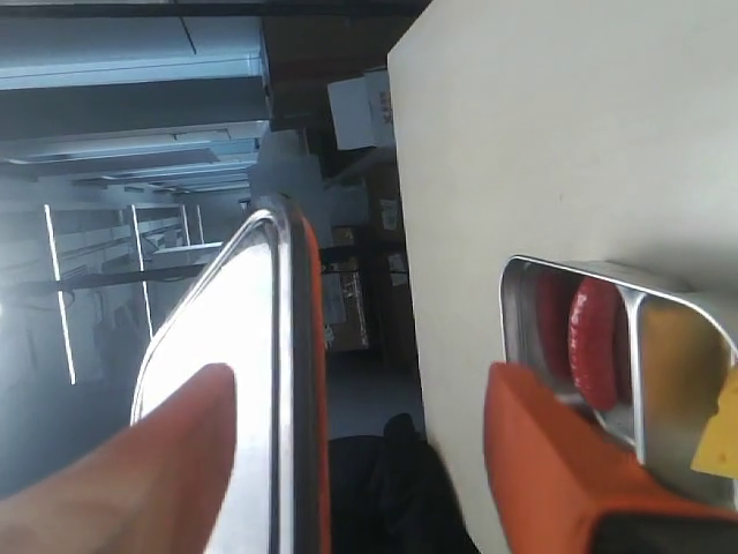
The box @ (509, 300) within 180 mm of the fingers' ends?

No.

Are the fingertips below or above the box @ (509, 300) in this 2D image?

Below.

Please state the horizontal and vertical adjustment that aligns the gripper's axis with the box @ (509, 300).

Right: 106 mm / down: 103 mm.

